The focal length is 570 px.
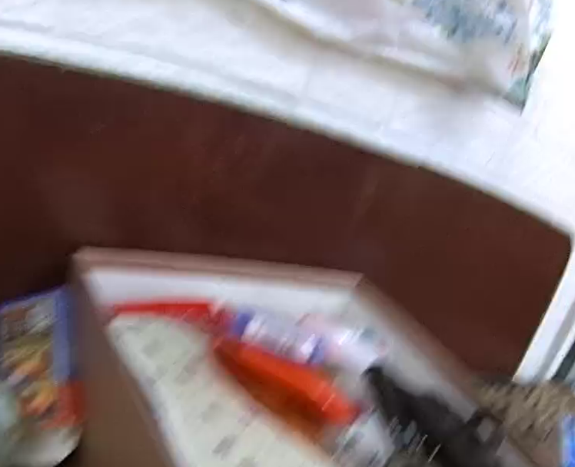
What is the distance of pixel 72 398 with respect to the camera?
12.75 inches

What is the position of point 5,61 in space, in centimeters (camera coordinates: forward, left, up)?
(31.2, 16.4, 11.3)

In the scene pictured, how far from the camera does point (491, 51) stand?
0.48 m

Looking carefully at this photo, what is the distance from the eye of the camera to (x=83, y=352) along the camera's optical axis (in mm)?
328

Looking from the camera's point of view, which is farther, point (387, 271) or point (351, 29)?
point (387, 271)

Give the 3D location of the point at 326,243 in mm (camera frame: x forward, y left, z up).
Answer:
(497, -33, -8)

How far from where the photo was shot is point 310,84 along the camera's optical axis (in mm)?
464

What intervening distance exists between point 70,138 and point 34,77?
0.05 m

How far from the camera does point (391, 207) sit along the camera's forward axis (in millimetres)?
524

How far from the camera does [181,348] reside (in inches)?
12.91

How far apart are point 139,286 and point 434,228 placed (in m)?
0.30

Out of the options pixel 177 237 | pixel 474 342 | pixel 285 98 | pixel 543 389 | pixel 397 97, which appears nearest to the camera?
pixel 177 237

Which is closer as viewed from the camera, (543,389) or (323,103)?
(323,103)

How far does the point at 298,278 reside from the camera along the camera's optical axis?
480 millimetres

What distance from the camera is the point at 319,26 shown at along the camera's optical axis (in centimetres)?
42.1

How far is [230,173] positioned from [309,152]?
7.1 cm

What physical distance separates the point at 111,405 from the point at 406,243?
34.8 cm

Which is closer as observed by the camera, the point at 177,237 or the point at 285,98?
the point at 177,237

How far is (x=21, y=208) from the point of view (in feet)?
1.14

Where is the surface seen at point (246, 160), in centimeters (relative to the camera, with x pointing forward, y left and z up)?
(42.7, 2.9, 5.5)

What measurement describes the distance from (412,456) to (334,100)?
0.969 feet

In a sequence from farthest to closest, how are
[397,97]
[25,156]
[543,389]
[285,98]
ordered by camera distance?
[543,389]
[397,97]
[285,98]
[25,156]

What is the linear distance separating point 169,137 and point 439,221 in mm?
296
